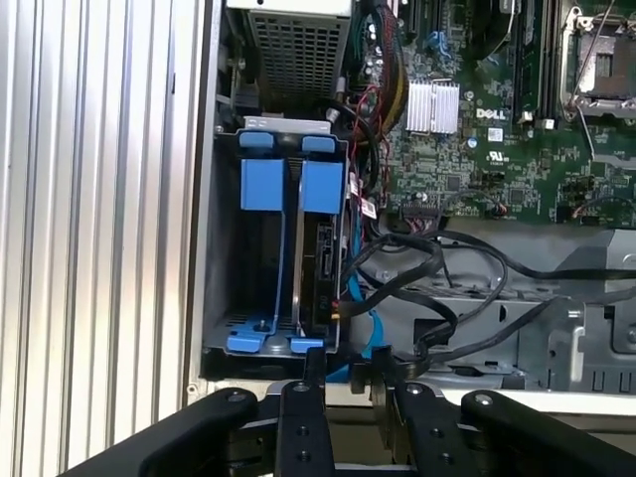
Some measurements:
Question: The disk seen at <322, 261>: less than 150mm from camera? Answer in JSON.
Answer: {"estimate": false}

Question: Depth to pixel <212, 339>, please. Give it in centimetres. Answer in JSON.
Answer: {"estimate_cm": 20.4}

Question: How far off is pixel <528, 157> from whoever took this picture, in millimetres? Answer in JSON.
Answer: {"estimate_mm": 347}

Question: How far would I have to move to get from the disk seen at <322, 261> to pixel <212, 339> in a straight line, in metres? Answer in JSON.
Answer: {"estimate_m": 0.070}

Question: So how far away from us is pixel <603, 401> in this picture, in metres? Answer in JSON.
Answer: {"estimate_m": 0.195}

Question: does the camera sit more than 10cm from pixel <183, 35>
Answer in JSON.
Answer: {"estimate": true}

